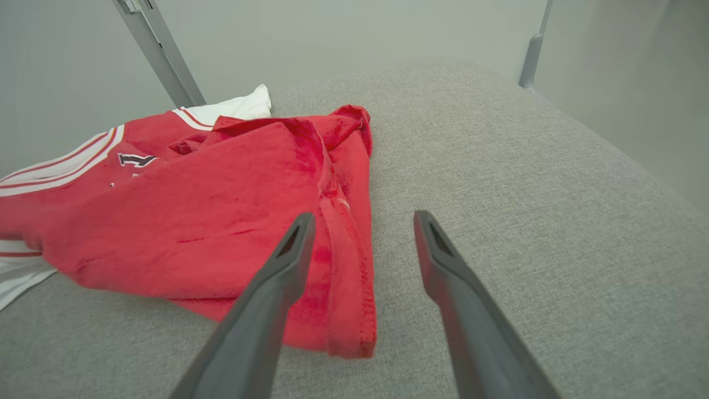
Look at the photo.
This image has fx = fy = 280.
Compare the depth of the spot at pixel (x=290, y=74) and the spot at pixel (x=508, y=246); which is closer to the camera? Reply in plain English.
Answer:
The nearer one is the spot at pixel (x=508, y=246).
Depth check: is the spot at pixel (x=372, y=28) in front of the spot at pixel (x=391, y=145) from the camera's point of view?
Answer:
no
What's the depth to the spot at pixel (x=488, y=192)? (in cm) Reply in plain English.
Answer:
About 20.9 cm from the camera.
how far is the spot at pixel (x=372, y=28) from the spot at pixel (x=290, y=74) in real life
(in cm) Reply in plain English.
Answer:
Approximately 22.9 cm.
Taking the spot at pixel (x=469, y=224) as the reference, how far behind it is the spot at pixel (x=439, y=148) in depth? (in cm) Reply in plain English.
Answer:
By about 5.8 cm.
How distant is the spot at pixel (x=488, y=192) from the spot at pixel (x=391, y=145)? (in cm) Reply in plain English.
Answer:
Straight line: 9.4 cm.
